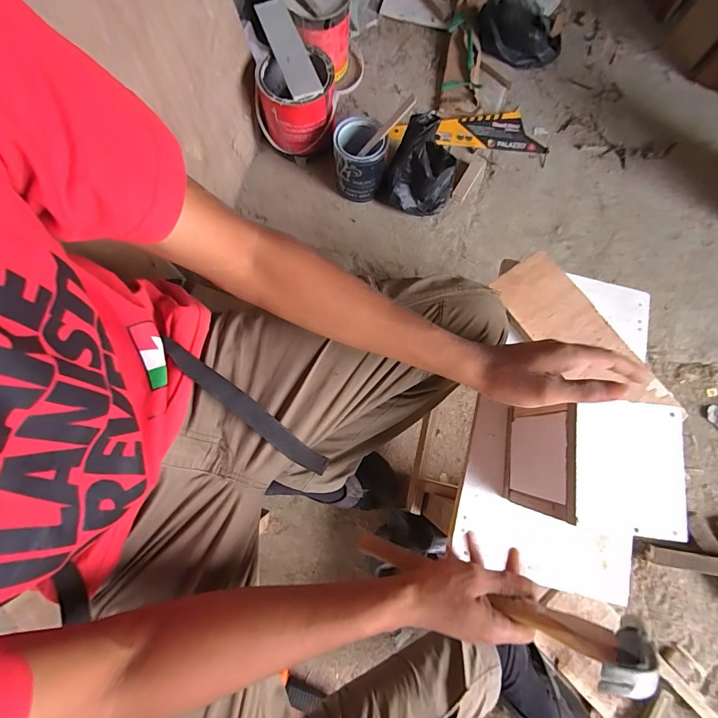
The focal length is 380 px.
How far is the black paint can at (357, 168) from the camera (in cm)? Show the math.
Edges: (360, 114), (360, 203)
True size ≈ 18.6 cm
Size in pixels = 203 − 114 = 89 px
Distance from the camera = focal length × true size / size in pixels = 380 × 18.6 / 89 = 79.4 cm
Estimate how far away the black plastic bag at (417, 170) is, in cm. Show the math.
Edges: (436, 112), (392, 208)
True size ≈ 22.1 cm
Size in pixels = √((436 − 392)² + (208 − 112)²) = 106 px
Distance from the camera = focal length × true size / size in pixels = 380 × 22.1 / 106 = 79.2 cm
